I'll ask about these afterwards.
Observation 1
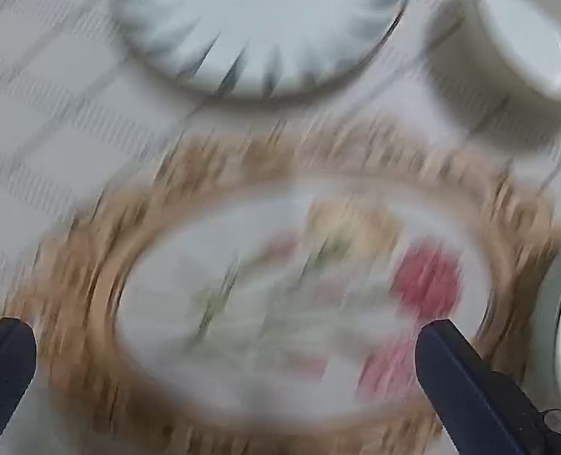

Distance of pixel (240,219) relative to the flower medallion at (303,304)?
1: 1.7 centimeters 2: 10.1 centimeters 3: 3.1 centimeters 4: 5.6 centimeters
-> 4
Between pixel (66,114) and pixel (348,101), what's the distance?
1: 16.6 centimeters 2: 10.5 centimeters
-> 1
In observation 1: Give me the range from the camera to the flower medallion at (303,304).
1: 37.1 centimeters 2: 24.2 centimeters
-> 2
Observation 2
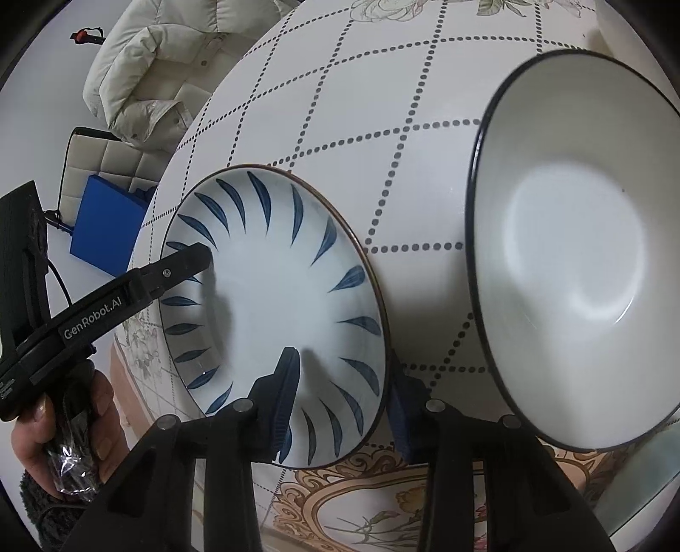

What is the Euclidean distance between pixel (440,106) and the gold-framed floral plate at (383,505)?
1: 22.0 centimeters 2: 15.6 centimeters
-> 1
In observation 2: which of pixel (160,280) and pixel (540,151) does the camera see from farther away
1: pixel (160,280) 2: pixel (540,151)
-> 1
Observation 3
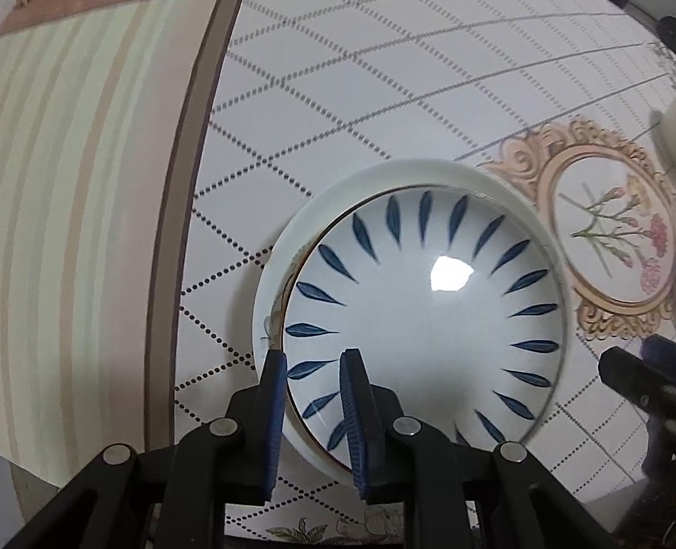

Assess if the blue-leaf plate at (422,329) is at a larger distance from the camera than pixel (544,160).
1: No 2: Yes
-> 1
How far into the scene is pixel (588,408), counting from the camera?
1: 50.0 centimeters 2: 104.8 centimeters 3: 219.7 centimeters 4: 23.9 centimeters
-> 4
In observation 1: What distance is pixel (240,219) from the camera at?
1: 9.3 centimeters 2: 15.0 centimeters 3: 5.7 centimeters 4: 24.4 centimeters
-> 4
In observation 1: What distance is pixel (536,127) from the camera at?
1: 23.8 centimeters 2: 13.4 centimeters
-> 1
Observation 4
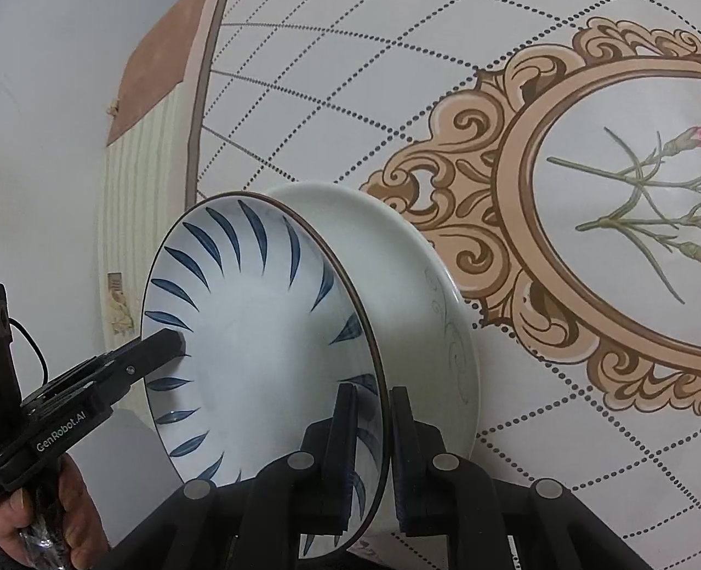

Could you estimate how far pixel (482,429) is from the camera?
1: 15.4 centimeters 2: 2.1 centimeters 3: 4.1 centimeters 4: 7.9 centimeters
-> 1
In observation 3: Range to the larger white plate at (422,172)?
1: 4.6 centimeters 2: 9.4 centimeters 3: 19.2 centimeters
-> 3
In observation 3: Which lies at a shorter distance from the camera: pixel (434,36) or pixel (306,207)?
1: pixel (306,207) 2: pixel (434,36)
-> 1
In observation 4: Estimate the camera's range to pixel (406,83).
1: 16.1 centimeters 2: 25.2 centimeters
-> 1
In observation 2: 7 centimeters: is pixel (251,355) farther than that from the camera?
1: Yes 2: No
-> 1
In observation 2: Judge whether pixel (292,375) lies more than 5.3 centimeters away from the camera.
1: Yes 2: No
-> 1
